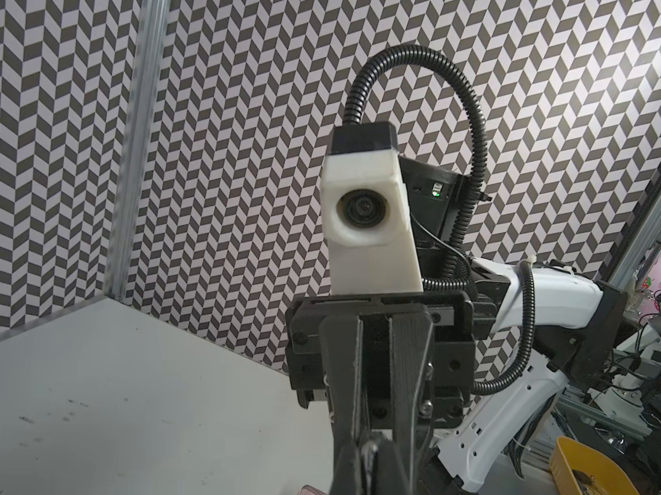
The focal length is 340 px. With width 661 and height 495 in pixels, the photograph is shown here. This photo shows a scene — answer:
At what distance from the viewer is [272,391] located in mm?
674

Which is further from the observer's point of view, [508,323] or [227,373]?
[227,373]

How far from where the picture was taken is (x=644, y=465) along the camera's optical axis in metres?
0.90

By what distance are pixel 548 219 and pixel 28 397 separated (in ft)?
3.00

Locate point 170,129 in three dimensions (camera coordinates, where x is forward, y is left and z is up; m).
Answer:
(0.748, 0.326, 0.224)

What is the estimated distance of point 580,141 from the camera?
0.60 metres

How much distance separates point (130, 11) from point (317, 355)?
29.23 inches

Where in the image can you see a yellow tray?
(595, 492)

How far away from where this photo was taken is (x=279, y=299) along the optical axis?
784 millimetres

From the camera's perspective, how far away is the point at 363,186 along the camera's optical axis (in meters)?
0.13

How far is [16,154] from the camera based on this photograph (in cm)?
56.8

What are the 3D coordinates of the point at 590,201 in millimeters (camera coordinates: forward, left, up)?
(618, -507, 84)

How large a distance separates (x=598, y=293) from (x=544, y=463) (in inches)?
22.69

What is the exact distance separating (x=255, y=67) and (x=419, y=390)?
2.297 feet

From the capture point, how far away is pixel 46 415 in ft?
1.63

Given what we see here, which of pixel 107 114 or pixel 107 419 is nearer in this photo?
pixel 107 419

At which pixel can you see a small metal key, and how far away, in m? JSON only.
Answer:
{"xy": [370, 453], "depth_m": 0.087}

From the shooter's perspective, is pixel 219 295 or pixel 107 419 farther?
pixel 219 295

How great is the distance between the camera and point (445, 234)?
0.23 meters
